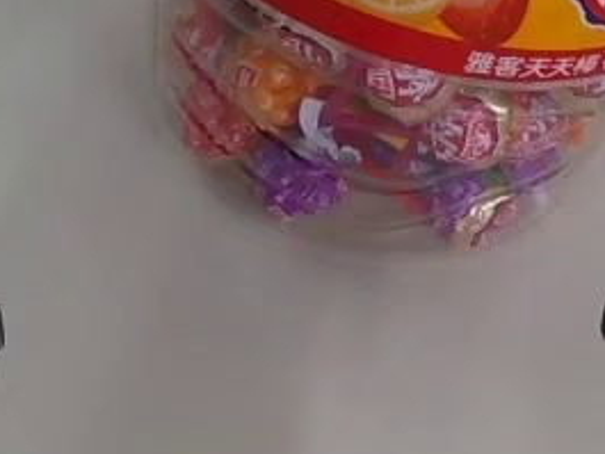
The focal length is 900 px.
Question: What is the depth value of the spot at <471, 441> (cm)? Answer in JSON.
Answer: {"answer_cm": 22.8}

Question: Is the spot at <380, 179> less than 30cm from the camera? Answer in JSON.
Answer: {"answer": true}

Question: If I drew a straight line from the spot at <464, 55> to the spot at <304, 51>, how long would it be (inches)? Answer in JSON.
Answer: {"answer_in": 1.4}

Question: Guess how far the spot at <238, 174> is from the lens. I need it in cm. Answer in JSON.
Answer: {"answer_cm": 26.3}

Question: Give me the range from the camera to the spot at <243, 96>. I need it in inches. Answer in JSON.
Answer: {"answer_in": 8.9}

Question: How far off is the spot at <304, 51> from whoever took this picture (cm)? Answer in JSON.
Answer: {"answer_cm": 19.7}

